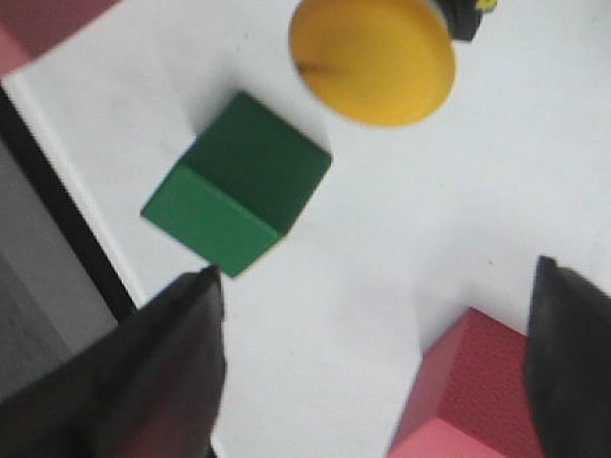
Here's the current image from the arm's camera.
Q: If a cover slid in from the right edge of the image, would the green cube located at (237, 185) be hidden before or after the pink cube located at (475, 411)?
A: after
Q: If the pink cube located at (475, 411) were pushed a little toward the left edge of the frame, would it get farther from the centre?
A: no
